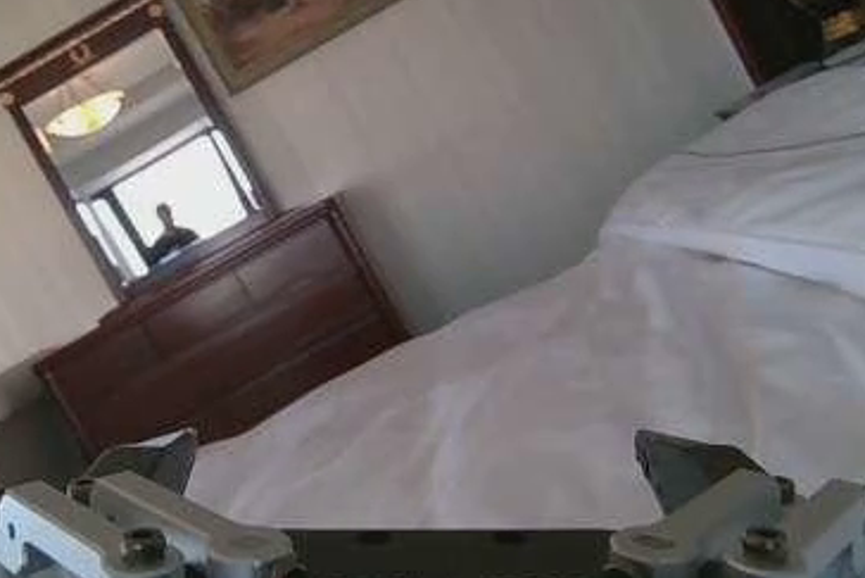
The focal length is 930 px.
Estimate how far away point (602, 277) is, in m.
1.352
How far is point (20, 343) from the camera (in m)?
3.590
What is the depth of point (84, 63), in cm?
344.9
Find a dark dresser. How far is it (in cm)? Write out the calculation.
Location: (286, 310)
Opposite edges: (77, 428), (367, 263)
Apparent size = √((367 − 77)² + (428 − 263)²) = 334 px
Real size ≈ 112.0 cm
Depth = focal length × real size ÷ apparent size = 930 × 112.0 ÷ 334 = 311.9 cm
